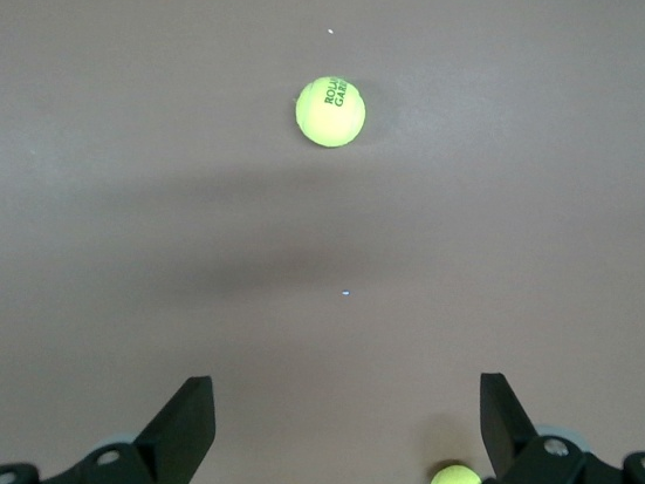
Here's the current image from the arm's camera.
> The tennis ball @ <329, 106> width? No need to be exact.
Roughly 7 cm.
